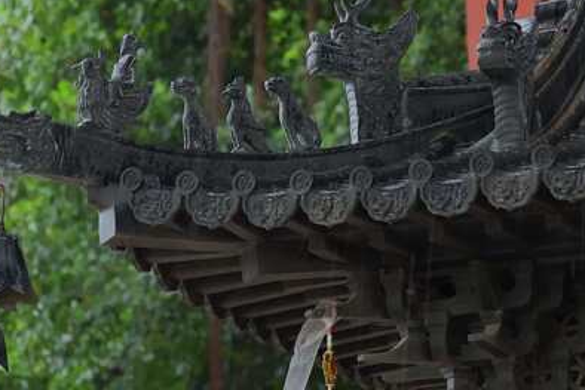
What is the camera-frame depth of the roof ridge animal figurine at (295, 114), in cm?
1148.1
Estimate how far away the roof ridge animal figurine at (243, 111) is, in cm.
1136.8
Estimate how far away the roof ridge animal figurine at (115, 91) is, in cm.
1067.1
